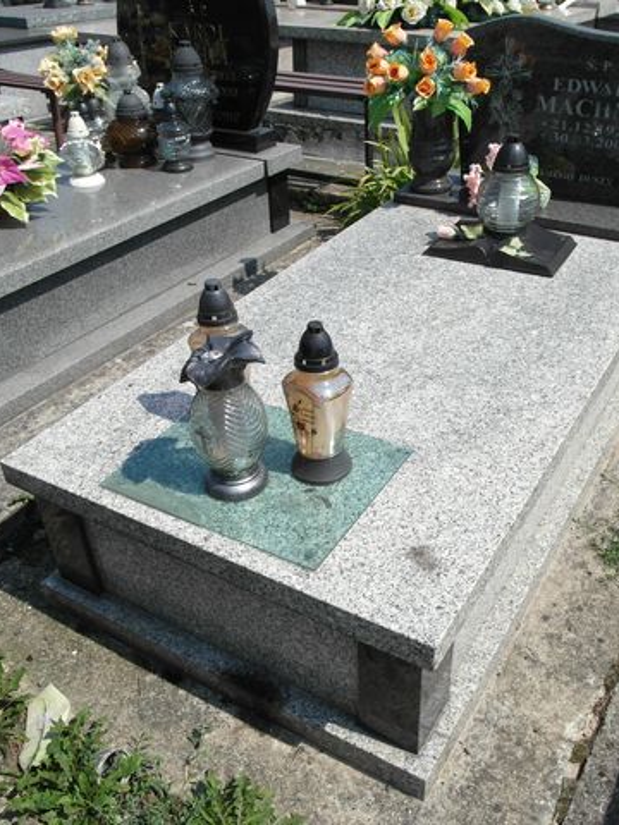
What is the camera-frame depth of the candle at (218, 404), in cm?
139.7
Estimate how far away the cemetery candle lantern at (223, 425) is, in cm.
139.7
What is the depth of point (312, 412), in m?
1.365
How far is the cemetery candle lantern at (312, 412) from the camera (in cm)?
143.1
